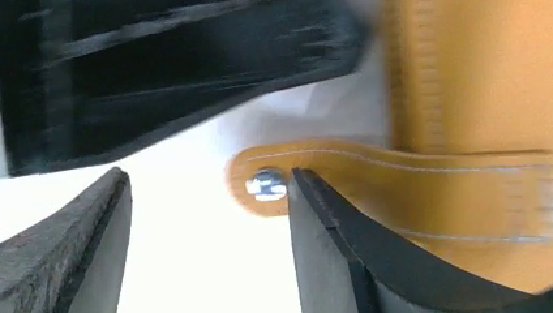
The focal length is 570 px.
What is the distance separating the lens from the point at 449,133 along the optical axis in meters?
0.124

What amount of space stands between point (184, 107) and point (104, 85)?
0.017m

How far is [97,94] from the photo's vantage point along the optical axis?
9.7 cm

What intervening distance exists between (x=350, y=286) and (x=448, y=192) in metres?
0.051

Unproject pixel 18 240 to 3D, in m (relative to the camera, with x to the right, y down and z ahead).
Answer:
(-0.043, 0.014, 0.093)

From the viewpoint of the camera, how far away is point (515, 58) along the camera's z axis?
0.378 ft

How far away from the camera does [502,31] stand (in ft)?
0.375

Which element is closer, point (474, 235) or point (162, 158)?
point (474, 235)

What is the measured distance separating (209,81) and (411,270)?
0.173 ft

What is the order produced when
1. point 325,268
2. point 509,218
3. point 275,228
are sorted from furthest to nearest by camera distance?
point 275,228
point 509,218
point 325,268

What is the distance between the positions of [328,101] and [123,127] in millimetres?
67

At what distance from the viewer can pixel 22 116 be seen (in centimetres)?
7.9

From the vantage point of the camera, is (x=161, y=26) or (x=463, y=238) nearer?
(x=161, y=26)

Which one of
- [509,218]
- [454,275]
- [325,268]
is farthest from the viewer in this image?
[509,218]

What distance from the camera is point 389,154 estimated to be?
136mm

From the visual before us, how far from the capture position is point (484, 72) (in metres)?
0.118

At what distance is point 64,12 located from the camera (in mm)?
72

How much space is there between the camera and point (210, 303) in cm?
18.6

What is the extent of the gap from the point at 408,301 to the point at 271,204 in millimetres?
104

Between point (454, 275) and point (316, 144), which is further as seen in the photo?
point (316, 144)

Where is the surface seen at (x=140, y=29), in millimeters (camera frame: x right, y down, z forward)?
(-22, -21, 90)

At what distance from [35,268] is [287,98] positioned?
0.089m

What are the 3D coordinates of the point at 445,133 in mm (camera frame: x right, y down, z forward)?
(36, -5, 124)
